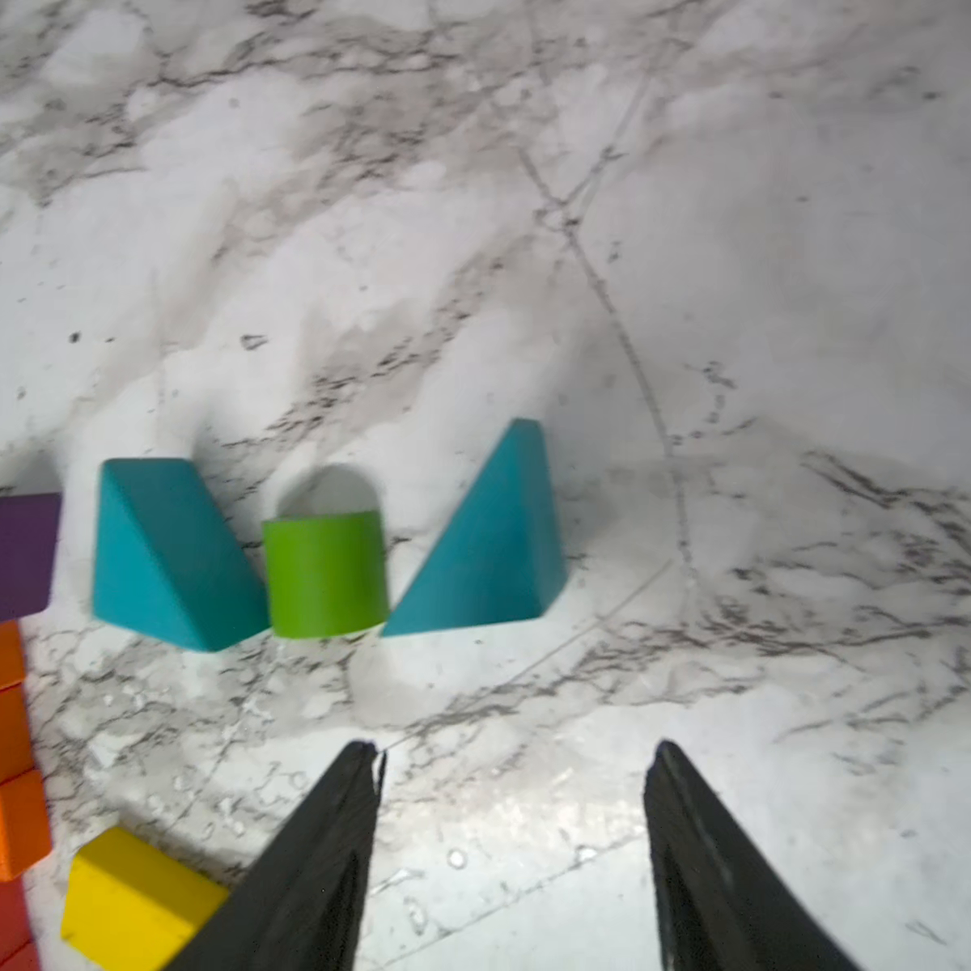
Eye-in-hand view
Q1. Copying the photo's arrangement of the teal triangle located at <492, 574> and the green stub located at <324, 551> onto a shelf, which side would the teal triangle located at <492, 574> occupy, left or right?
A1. Right.

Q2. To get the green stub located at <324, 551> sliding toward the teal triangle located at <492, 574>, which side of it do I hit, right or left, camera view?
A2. Left.

